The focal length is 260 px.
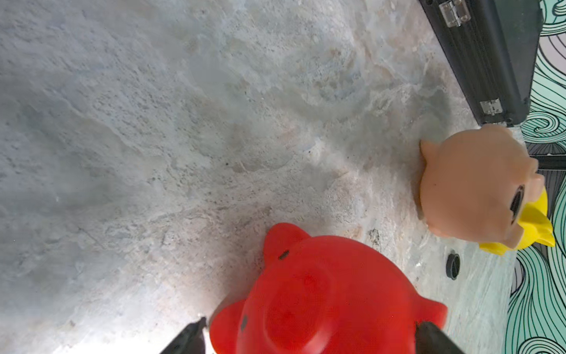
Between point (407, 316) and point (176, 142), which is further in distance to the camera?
point (176, 142)

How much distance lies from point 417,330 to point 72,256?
15.2 centimetres

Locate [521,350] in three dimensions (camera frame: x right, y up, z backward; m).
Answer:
(0.611, -0.416, -0.599)

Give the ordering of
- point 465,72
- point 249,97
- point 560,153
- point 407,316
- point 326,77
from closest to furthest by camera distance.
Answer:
1. point 407,316
2. point 249,97
3. point 326,77
4. point 465,72
5. point 560,153

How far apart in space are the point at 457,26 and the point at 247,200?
0.310 metres

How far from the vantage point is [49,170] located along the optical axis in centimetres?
12.6

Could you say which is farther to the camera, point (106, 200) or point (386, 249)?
point (386, 249)

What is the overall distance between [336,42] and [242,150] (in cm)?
12.2

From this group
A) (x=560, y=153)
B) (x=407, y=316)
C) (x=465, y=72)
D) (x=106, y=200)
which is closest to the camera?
(x=407, y=316)

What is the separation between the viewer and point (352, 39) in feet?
0.756

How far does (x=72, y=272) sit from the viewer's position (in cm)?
13.1

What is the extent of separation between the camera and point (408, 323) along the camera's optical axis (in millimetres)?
113

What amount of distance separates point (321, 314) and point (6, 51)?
0.164m

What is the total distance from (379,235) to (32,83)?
0.888ft

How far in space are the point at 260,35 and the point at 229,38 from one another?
2.3 cm

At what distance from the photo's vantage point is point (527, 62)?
359mm

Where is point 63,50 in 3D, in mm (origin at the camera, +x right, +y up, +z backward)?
(-96, 52, -128)

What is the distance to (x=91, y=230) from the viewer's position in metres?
0.135

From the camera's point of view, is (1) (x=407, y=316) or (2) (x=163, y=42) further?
(2) (x=163, y=42)

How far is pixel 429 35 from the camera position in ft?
1.004

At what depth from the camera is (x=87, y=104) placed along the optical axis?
132 mm

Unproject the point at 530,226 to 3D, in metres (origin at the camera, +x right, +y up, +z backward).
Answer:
(0.306, -0.057, -0.291)

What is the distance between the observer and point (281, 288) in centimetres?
12.3
